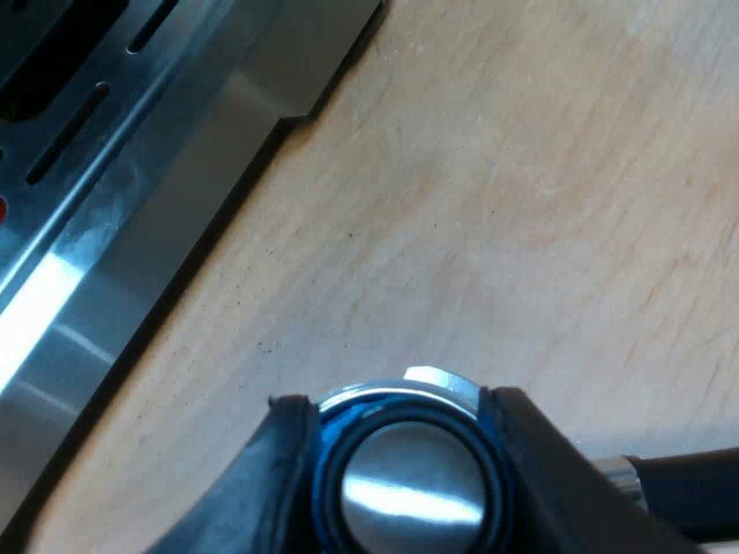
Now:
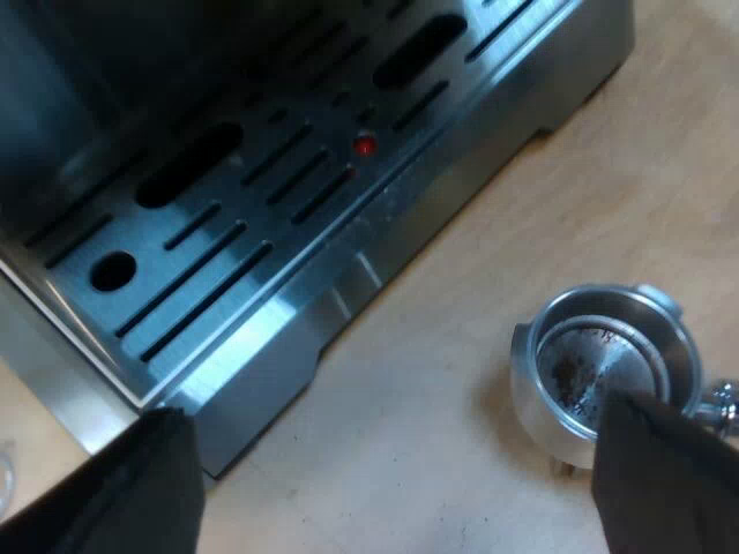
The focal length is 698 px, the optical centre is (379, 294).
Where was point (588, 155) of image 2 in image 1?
[370, 136]
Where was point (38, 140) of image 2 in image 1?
out of view
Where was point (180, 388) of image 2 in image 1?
out of view
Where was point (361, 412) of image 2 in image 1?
out of view
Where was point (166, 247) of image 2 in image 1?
out of view
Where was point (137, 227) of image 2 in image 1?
out of view
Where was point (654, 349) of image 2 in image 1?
hidden
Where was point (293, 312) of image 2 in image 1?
out of view
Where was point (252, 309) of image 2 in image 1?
out of view
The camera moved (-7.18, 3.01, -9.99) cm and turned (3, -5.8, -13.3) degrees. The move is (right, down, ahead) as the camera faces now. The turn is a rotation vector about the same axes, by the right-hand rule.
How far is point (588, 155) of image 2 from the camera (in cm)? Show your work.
Match in image 1: (370, 136)
Lens distortion: small
Corrected for the turn = (370, 136) rotated by (-3, 5.8, 13.3) degrees = (472, 183)
Disparity in x = 472 - 588 = -116 px
Pixels from centre = 472 - 379 = 93 px
Depth = (focal length × move right - pixels from centre × move ahead) / disparity = (698 × (-7.18) - 93 × (-9.99)) / (-116) = (-5011.64 - (-929.07)) / (-116) = -4082.57 / (-116) = 35.2 cm
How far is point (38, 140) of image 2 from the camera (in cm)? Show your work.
Match in image 1: out of view, so can't triangulate
Depth ≈ 29.1 cm
